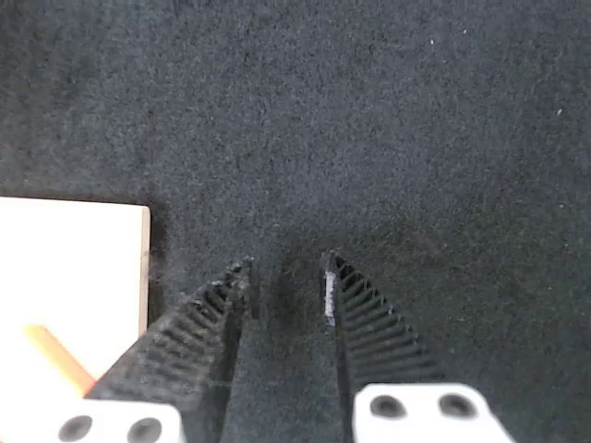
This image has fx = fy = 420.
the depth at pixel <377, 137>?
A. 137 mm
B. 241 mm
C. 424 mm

A

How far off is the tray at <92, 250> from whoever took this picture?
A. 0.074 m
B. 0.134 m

B

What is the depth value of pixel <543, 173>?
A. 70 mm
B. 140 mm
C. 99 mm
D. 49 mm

B

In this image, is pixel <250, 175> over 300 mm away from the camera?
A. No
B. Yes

A

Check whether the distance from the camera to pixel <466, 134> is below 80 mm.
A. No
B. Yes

A

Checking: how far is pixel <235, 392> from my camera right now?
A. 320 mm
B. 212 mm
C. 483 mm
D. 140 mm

D

